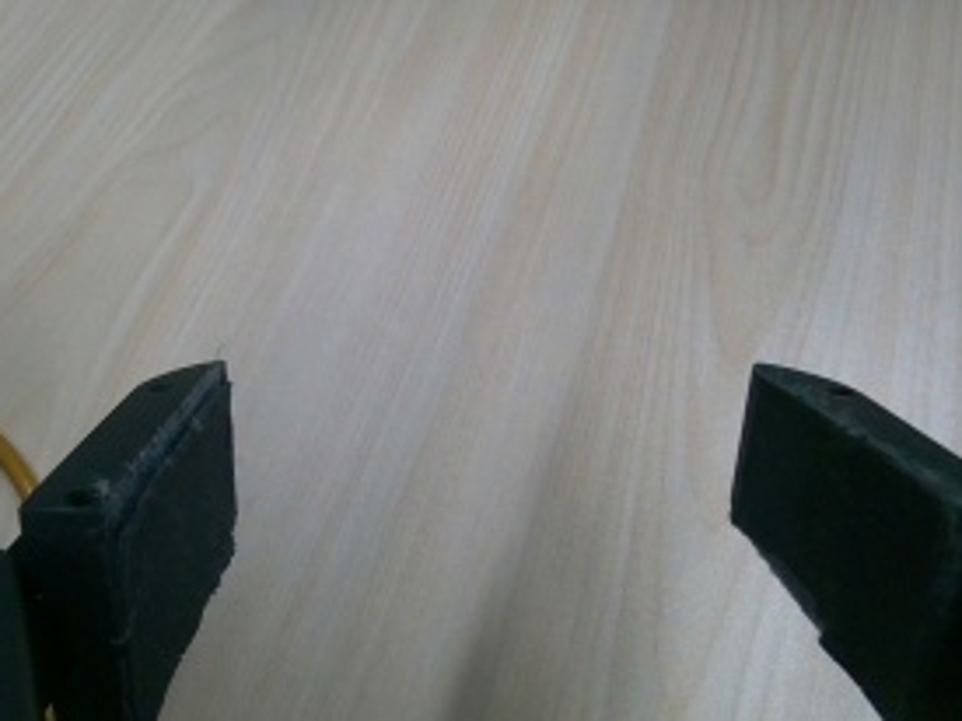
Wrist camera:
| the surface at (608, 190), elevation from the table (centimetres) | 0 |
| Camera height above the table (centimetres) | 17 |
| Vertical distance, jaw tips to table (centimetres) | 7 |
